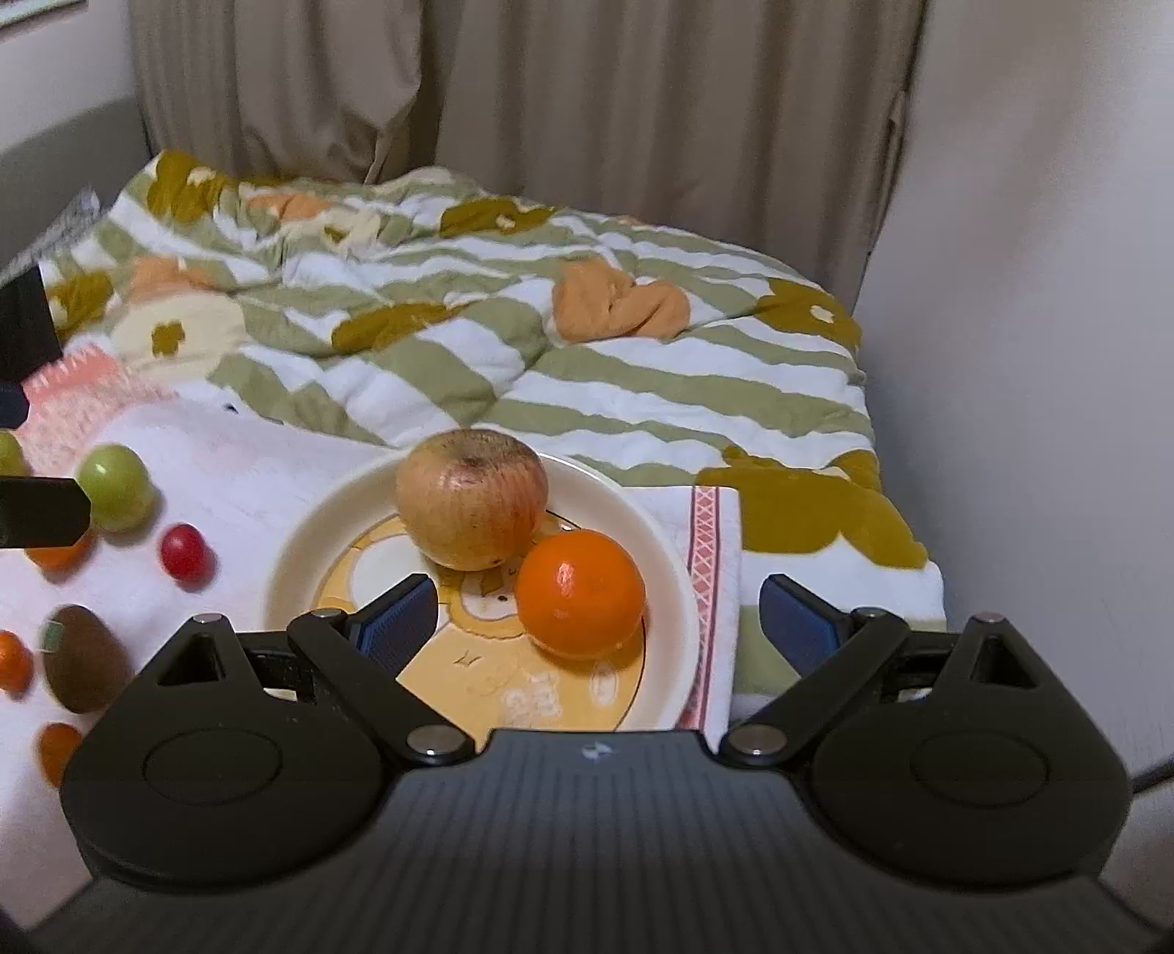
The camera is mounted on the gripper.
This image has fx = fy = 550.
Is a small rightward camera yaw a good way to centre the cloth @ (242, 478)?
no

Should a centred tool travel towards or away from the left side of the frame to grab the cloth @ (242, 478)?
towards

